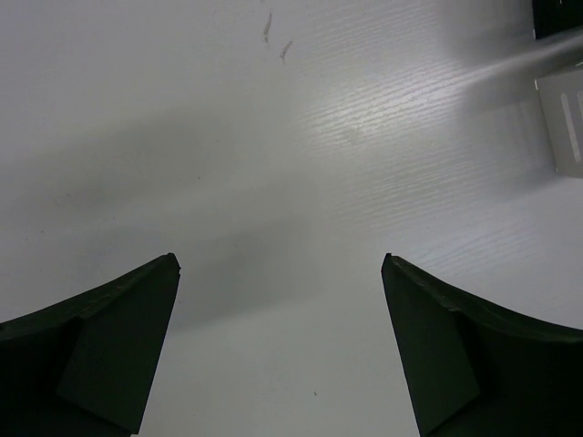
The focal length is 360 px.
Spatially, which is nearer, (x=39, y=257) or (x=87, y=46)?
(x=87, y=46)

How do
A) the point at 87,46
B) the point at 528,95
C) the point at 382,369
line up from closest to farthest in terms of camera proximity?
the point at 87,46 → the point at 528,95 → the point at 382,369

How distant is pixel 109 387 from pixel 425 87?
243mm

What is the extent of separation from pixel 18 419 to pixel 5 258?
0.235 m

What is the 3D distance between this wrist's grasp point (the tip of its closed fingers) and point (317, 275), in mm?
122

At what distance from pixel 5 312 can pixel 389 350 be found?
29.0cm

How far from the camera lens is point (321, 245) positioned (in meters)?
0.262

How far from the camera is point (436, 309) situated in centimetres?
9.4

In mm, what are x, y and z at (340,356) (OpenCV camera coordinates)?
(36, 110, 284)

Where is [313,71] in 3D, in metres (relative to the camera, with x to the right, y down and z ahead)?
(0.012, -0.097, 0.234)

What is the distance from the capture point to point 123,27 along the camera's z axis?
22.1 centimetres

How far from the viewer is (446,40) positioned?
0.236 metres

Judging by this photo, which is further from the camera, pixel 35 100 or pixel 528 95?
pixel 528 95

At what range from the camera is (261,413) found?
291 mm

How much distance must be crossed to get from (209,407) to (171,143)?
0.209 m

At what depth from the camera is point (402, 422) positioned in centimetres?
30.3

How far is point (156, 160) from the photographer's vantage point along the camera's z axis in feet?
0.788

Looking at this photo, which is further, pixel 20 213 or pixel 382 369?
pixel 382 369

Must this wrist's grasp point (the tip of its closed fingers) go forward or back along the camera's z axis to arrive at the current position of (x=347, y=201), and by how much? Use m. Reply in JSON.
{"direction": "forward", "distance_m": 0.107}

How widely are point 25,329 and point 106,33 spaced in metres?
0.211

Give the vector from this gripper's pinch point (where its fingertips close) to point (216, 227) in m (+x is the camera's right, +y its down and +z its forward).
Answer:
(-0.049, -0.013, 0.104)

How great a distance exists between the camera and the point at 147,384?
0.119 m

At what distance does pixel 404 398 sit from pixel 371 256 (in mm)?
132

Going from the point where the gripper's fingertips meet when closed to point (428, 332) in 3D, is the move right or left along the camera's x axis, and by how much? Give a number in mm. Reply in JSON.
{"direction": "right", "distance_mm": 45}

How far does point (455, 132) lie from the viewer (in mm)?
250

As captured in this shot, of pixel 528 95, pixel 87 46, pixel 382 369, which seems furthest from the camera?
pixel 382 369

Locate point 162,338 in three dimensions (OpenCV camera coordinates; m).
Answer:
(-0.049, 0.045, 0.133)
